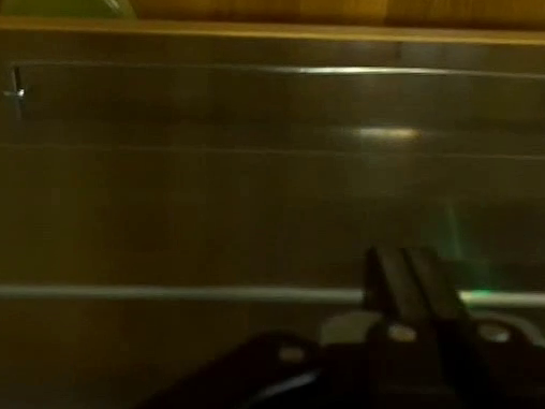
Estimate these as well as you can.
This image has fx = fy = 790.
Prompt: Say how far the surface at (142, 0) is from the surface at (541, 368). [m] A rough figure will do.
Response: 0.95 m

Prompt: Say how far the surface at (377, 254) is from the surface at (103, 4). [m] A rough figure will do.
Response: 0.88 m

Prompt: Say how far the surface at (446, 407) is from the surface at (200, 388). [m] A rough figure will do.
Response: 0.03 m

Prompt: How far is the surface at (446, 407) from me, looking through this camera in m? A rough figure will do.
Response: 0.10 m

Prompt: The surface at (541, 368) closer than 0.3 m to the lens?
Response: yes

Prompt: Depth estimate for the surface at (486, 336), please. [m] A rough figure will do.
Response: 0.13 m

